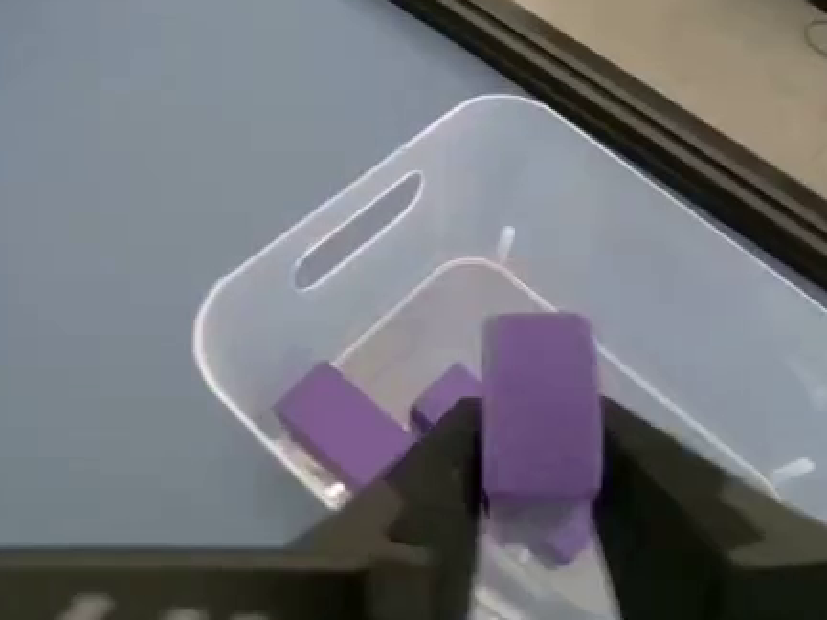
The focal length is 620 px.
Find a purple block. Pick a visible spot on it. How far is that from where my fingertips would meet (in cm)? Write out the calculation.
Where the fingertips would meet: pixel (528, 422), depth ~ 10.9 cm
Purple block: pixel (341, 427), depth ~ 20.7 cm
Ahead = object depth - fingertip depth = 20.7 - 10.9 = 9.8 cm
Right of the fingertips ~ -5.3 cm
Down from the fingertips ~ 1.8 cm
Total distance = sqrt(ahead**2 + right**2 + down**2) = sqrt(9.8**2 + (-5.3)**2 + 1.8**2) = 11.3 cm
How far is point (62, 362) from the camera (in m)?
0.222
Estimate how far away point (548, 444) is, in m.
0.080
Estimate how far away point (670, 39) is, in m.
1.771
